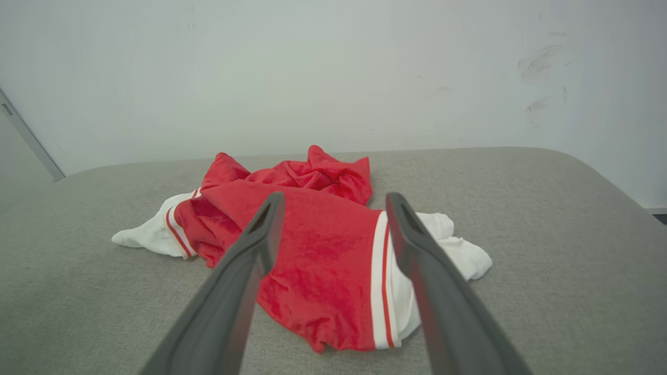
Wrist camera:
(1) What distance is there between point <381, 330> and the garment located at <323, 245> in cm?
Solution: 9.2
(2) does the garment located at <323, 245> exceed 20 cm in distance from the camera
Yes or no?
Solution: yes
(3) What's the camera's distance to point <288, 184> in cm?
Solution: 35.3
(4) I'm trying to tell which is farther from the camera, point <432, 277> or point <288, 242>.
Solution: point <288, 242>
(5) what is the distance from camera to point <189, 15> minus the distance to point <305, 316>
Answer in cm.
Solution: 34.6
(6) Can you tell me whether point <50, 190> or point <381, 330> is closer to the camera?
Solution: point <381, 330>
